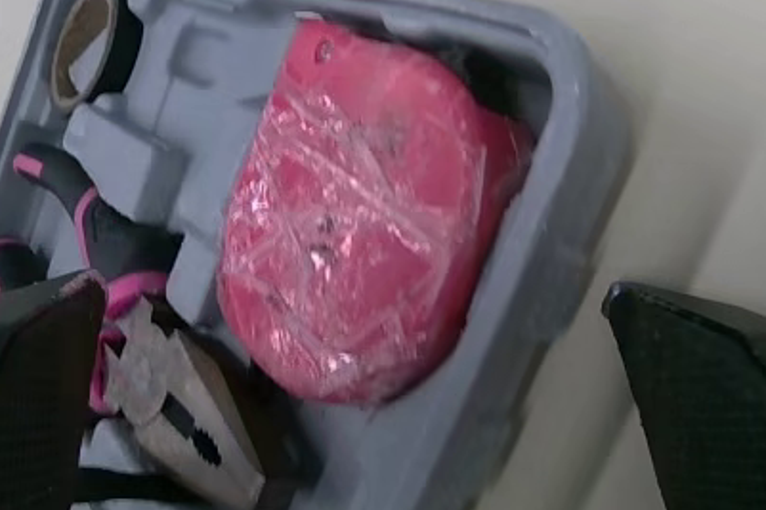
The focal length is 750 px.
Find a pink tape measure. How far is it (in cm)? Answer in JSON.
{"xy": [360, 226], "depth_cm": 11.6}
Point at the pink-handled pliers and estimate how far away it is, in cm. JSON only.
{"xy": [178, 403], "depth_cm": 14.9}
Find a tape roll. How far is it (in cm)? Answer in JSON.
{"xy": [85, 33], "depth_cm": 23.0}
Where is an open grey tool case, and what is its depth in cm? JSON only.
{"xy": [574, 117], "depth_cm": 9.5}
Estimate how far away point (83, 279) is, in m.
0.10
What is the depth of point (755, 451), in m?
0.07
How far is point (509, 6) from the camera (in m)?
0.10
